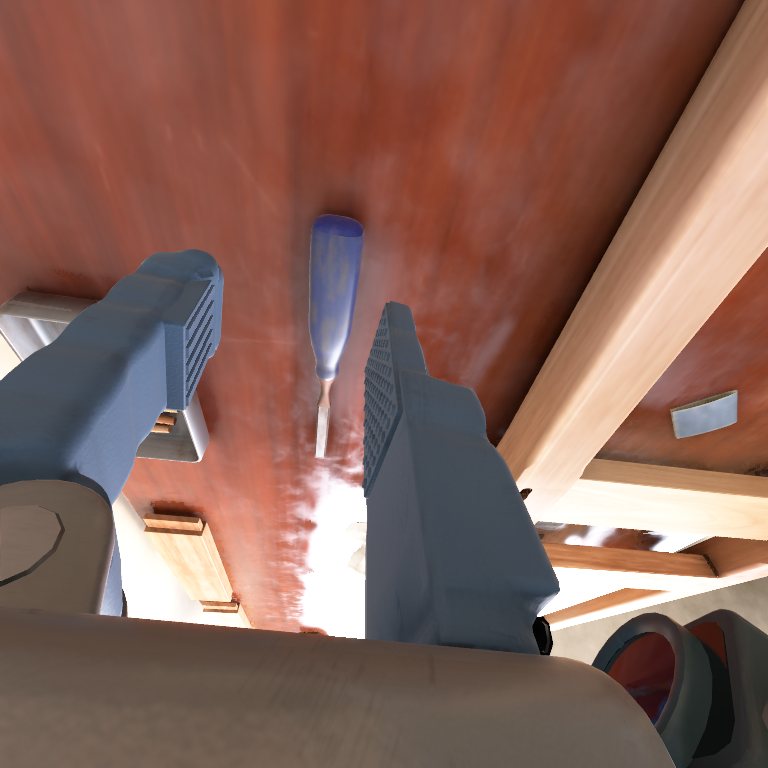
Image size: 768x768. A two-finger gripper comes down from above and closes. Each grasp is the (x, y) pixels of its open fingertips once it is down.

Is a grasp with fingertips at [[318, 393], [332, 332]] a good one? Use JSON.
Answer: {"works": false, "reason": "too_narrow"}

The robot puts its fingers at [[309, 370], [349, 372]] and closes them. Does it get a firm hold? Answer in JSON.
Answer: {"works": true}

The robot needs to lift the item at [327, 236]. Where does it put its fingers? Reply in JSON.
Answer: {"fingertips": [[303, 364], [351, 370]]}

